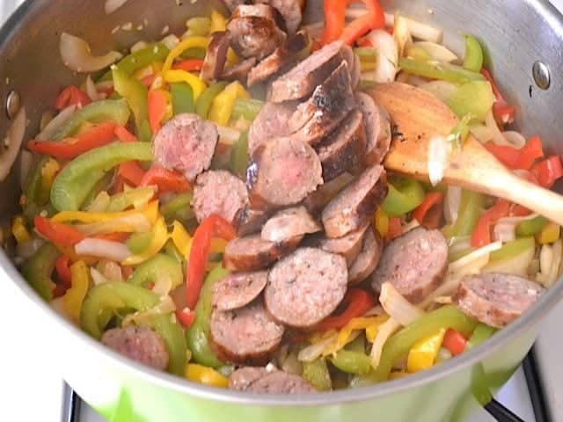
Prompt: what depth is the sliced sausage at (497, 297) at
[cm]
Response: 57cm

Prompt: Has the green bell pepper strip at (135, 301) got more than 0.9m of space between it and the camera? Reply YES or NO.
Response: NO

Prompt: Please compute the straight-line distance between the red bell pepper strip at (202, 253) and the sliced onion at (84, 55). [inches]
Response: 6in

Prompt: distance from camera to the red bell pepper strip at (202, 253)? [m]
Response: 0.60m

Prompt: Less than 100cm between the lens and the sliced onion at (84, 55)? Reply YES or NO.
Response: YES

